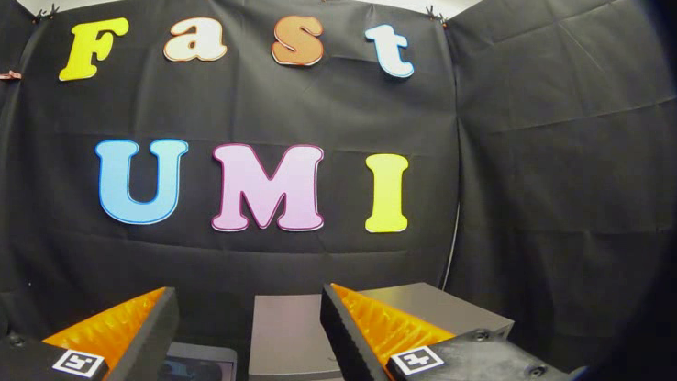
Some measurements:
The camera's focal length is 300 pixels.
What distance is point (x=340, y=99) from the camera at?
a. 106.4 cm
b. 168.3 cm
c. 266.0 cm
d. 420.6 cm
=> a. 106.4 cm
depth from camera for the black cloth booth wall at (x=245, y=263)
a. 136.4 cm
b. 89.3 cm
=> b. 89.3 cm
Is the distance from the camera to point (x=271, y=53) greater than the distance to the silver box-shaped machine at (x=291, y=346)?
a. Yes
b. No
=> a. Yes
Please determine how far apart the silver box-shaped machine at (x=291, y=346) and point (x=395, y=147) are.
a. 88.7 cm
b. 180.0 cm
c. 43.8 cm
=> a. 88.7 cm
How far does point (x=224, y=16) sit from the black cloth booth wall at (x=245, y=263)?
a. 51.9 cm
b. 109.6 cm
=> b. 109.6 cm
